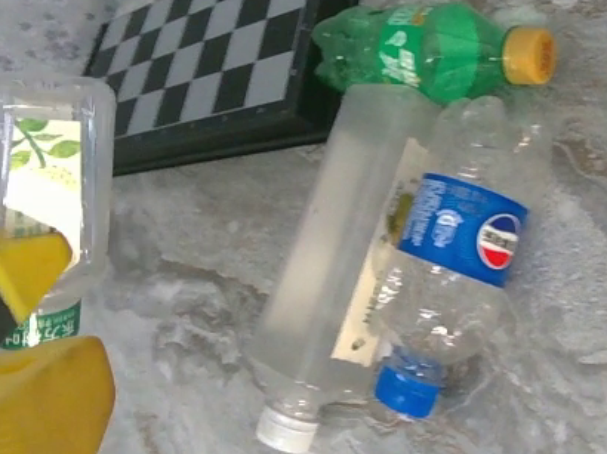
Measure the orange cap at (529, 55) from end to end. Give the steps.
Actual span ≈ 2.9 cm
Endpoints: (529, 27), (529, 83)
Apparent span = 83 - 27 = 56 px
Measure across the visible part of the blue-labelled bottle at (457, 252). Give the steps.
Actual span ≈ 15.1 cm
Endpoints: (401, 413), (506, 118)
Apparent span = sqrt((506 - 401)^2 + (413 - 118)^2) = 313 px
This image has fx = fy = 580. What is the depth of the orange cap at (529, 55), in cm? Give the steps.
Distance = focal length * actual span / apparent span = 580 * 2.9 / 56 = 30.0 cm
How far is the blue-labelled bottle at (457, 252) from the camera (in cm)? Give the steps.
Distance = focal length * actual span / apparent span = 580 * 15.1 / 313 = 28.0 cm
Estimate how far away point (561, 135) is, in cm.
31.9
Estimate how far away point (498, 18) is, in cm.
37.9
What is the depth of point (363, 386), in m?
0.32
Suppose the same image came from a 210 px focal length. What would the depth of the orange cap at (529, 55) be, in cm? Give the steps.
Distance = focal length * actual span / apparent span = 210 * 2.9 / 56 = 10.9 cm
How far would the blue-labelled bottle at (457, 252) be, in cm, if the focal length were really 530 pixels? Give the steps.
Distance = focal length * actual span / apparent span = 530 * 15.1 / 313 = 25.6 cm
